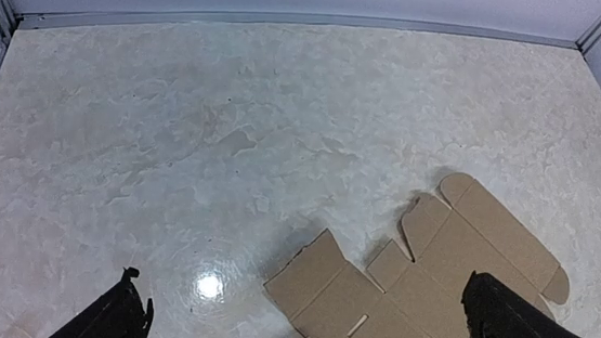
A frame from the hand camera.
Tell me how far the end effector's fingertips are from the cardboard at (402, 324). 322 mm
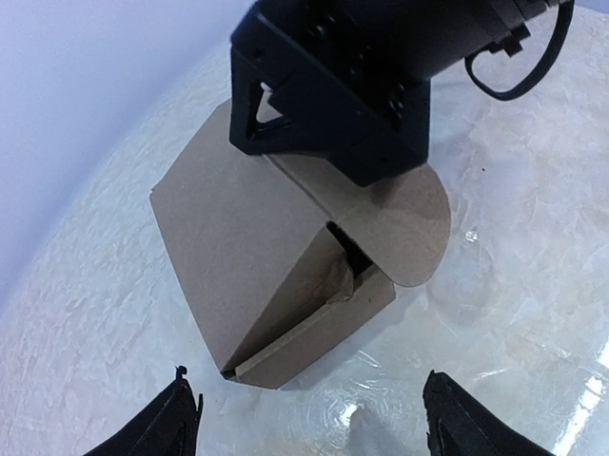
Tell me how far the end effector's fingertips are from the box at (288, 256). 62 mm
